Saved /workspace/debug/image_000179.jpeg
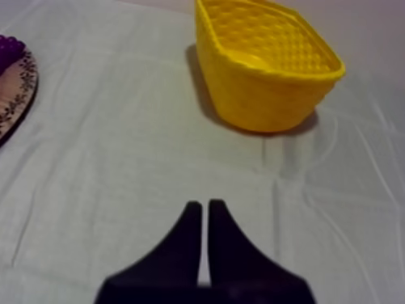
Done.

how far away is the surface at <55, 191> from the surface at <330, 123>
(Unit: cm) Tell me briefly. Looks like 39.2 cm.
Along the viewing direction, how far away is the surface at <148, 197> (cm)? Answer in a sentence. The camera is 30.2 cm from the surface at <148, 197>.
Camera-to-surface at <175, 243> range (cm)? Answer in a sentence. It's 8.9 cm away.
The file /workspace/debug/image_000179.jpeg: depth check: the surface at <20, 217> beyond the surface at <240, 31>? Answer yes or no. no
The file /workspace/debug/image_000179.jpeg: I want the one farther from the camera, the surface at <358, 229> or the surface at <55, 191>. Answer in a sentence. That's the surface at <358, 229>.
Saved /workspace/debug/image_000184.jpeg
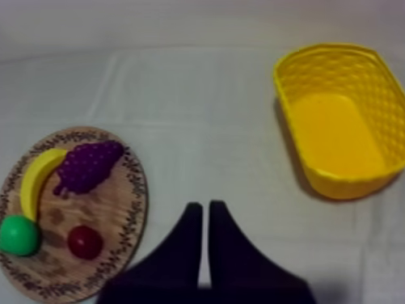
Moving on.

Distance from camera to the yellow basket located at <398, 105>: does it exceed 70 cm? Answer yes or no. no
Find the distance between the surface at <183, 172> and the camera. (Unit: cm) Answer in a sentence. It's 47.1 cm away.
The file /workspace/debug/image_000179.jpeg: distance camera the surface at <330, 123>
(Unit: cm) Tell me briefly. About 45.7 cm from the camera.
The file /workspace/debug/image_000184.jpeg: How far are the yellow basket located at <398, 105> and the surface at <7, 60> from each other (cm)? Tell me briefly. 90.6 cm
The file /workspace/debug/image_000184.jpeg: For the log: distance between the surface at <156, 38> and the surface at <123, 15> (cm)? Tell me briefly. Approximately 8.5 cm.
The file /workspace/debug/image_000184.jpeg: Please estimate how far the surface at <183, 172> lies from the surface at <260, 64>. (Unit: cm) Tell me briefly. ~25.3 cm
